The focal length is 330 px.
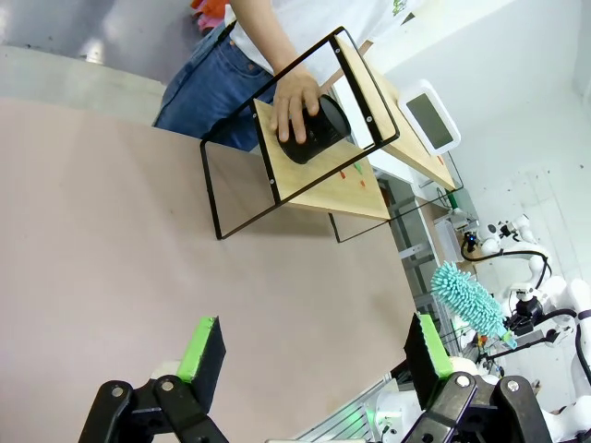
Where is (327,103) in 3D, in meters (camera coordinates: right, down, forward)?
(0.044, -0.235, 0.546)

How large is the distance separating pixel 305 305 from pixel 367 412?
388 millimetres

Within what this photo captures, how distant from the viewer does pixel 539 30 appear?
2.10 metres

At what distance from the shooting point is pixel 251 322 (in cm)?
59.9

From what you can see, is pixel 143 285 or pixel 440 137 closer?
pixel 143 285

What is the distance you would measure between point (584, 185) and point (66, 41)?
4.75 metres

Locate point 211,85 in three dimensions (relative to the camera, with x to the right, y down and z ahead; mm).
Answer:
(-213, -362, 710)

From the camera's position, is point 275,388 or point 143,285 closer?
point 143,285

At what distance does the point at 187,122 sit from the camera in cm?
78.5

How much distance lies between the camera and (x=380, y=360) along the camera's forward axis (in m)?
0.88

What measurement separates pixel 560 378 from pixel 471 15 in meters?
3.55

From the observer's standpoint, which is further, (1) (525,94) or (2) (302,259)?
(1) (525,94)

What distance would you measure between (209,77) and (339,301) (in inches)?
25.17

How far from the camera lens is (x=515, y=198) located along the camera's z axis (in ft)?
10.59

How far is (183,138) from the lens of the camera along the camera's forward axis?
2.141 ft

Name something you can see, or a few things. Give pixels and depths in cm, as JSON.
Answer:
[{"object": "shelf", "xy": [343, 193], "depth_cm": 65.5}]

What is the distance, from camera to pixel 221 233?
0.62 meters

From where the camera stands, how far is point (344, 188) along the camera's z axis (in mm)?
668
